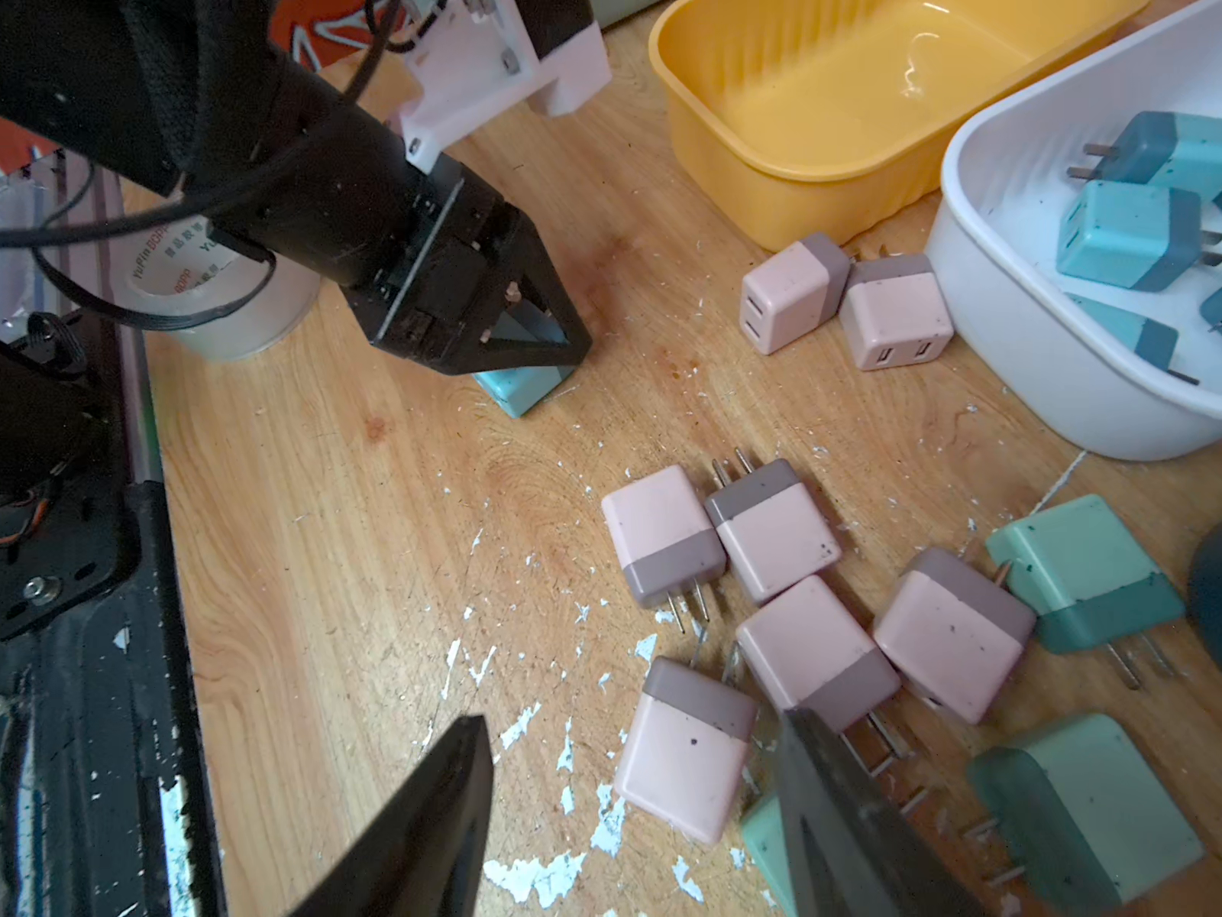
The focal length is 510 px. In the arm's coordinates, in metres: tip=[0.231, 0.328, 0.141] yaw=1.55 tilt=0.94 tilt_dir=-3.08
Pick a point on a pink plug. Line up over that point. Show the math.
Pink plug: pixel (683, 770)
Spot straight below the gripper: (666, 735)
Error right in the picture ≈ 0.005 m
Error up in the picture ≈ -0.011 m
Picture right, in the arm's axes = (cos(yaw), sin(yaw)) = (cos(1.55), sin(1.55)) = (0.021, 1.000)
Picture up, in the arm's axes = (-sin(yaw), cos(yaw)) = (-1.000, 0.021)
Move = error right × picture right + error up × picture up = 0.005 × (0.021, 1.000) + (-0.011) × (-1.000, 0.021) = (0.011, 0.005) m
Goal = tip + move = (0.231, 0.328) + (0.011, 0.005) = (0.242, 0.333) m
Distance to move = √(0.011² + 0.005²) = 0.012 m
Lined up to begin with (within 0.02 m)? 0.012 < 0.02, so yes
